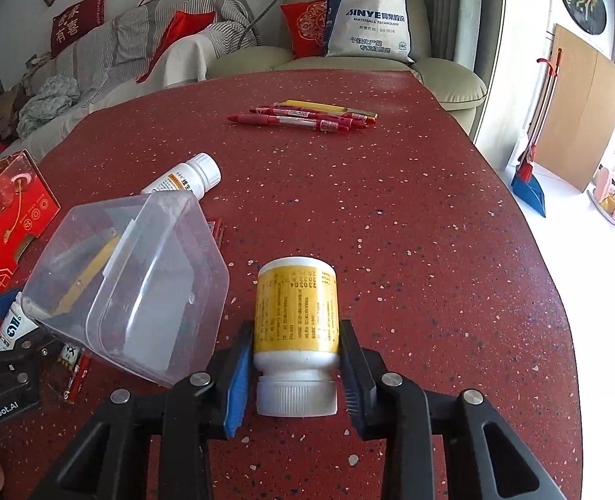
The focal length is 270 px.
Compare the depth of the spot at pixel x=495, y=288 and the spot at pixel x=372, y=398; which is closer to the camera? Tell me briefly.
The closer one is the spot at pixel x=372, y=398.
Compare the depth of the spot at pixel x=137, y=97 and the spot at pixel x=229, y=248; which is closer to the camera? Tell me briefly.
The closer one is the spot at pixel x=229, y=248.
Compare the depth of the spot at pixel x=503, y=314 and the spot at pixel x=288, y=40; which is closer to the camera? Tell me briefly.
The closer one is the spot at pixel x=503, y=314.
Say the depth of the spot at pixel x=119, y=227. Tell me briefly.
It's 88 mm away.
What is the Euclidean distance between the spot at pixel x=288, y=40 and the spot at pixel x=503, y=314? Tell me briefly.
Estimated: 1402 mm.
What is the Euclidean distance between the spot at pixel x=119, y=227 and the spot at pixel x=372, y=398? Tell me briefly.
~109 mm
